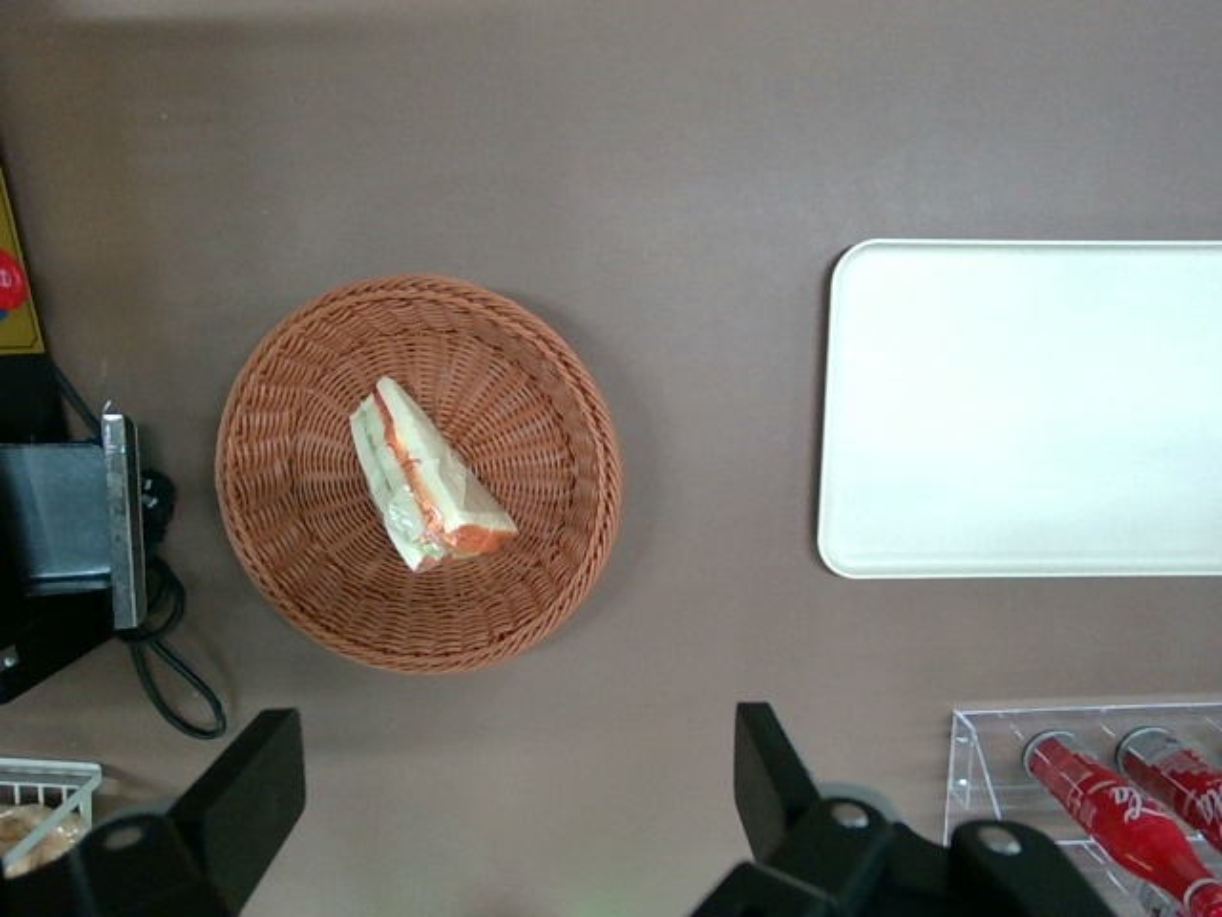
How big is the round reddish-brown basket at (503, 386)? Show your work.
Physical size ≈ 29.2 cm
Edge pixels: (235, 382), (603, 566)
Size in pixels = √((603 - 235)² + (566 - 382)²) = 411 px
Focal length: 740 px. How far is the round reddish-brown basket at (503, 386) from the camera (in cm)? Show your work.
Distance from the camera = focal length × physical size / size in pixels = 740 × 29.2 / 411 = 52.6 cm
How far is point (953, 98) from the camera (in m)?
0.54
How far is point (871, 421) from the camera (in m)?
0.59
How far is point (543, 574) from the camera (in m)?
0.58
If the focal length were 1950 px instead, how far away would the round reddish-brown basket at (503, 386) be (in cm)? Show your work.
Distance from the camera = focal length × physical size / size in pixels = 1950 × 29.2 / 411 = 138.5 cm
